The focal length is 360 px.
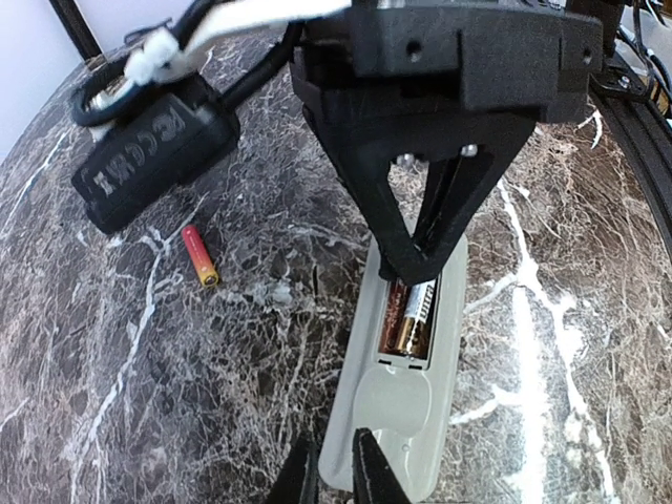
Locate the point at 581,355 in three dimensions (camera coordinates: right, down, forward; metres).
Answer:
(0.127, 0.051, 0.145)

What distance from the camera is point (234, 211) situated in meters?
0.223

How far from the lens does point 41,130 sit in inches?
14.33

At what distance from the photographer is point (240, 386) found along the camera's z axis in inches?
6.54

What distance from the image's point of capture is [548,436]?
13.0cm

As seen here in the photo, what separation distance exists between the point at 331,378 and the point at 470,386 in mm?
66

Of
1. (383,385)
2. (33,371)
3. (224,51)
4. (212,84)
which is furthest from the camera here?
(224,51)

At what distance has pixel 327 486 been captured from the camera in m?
0.137

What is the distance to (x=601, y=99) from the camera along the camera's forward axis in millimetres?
234

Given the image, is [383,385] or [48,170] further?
[48,170]

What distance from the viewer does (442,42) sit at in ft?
0.179

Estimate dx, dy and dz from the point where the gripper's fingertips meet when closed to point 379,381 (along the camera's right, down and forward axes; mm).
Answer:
(18, -3, 45)

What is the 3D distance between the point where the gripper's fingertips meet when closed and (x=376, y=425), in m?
0.042

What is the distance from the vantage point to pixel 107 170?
84 millimetres

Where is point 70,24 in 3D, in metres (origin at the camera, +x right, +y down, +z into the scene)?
(-0.472, -0.421, 0.450)

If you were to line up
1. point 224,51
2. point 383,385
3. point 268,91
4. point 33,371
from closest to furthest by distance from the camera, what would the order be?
point 383,385, point 33,371, point 268,91, point 224,51

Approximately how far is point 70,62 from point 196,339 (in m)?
0.650

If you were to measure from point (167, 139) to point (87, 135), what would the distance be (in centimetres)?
33.6

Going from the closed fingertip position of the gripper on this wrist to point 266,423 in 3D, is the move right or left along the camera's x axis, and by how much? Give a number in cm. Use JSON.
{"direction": "left", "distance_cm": 3.1}

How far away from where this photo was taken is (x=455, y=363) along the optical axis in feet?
0.463

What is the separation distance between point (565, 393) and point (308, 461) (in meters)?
0.136

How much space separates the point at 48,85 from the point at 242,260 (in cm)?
58.0

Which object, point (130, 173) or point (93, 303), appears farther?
point (93, 303)

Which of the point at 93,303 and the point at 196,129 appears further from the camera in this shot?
the point at 93,303

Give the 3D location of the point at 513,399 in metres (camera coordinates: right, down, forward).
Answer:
(0.087, 0.067, 0.142)

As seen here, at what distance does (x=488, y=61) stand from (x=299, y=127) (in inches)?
8.30

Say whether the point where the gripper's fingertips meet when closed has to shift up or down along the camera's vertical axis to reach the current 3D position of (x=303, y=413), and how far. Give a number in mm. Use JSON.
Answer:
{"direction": "down", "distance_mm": 20}
